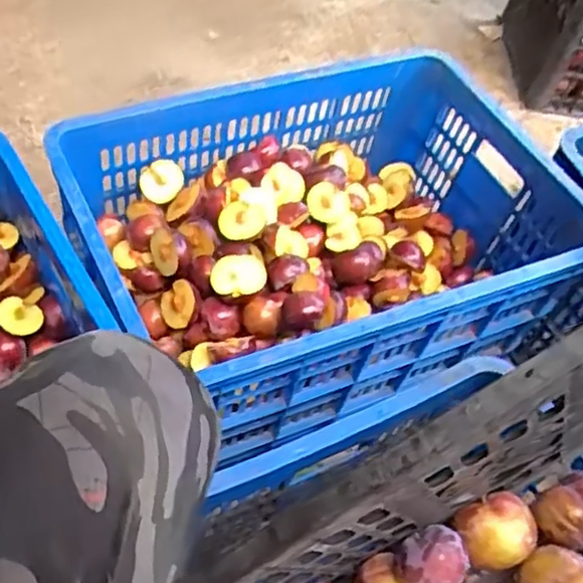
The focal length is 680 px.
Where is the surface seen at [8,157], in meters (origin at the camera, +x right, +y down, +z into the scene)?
(-0.298, -0.141, 0.692)

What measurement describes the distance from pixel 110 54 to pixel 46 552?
51.78 inches

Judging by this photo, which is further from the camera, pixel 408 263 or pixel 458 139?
pixel 458 139

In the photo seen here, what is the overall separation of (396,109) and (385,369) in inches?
16.17

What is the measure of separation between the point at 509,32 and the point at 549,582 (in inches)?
55.22

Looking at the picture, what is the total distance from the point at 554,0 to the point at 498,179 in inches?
28.70

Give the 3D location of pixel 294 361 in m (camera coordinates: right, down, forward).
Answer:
(0.001, 0.065, 0.622)

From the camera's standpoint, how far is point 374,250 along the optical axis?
87.6 cm

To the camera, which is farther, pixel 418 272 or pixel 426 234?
pixel 426 234

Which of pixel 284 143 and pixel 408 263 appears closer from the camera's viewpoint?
pixel 408 263

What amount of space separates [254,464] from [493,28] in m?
1.462

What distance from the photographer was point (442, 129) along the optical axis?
1006 mm

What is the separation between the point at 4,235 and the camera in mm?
755

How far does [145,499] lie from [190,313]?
0.422 m

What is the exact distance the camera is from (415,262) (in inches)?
33.59

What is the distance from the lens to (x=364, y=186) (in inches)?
37.23

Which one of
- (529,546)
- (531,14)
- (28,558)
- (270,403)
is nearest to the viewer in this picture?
(28,558)

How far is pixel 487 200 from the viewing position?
97.0cm

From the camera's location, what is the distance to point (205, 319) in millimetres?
734

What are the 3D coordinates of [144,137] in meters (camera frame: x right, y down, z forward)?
(-0.178, -0.185, 0.810)

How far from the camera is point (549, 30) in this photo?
148.3cm

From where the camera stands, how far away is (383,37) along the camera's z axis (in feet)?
5.896

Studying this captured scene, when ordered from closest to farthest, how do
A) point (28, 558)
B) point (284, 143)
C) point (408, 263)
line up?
point (28, 558)
point (408, 263)
point (284, 143)
